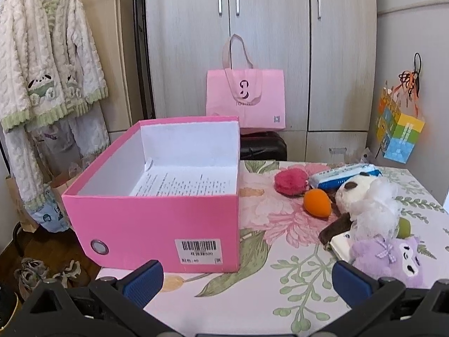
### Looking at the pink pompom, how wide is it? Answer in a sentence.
The width across the pink pompom works out to 56 mm.

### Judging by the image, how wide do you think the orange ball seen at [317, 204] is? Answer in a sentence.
The real-world width of the orange ball seen at [317, 204] is close to 43 mm.

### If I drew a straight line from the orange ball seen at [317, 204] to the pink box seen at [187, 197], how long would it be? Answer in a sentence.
The orange ball seen at [317, 204] and the pink box seen at [187, 197] sit about 220 mm from each other.

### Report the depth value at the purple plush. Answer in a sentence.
The camera is separated from the purple plush by 265 mm.

